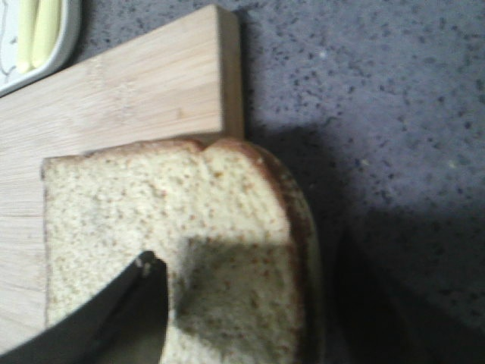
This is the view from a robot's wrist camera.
With the gripper as reference, the bread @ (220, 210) sits to the left.
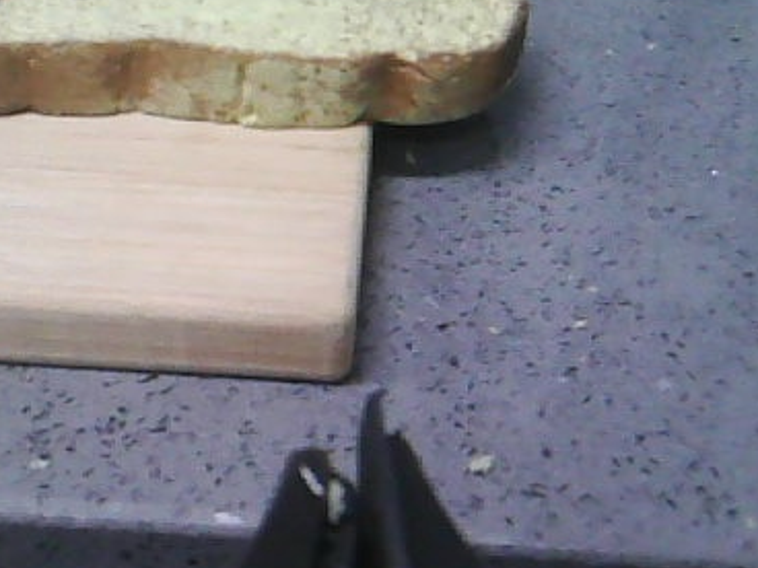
With the gripper as reference, the bread sits to the left.
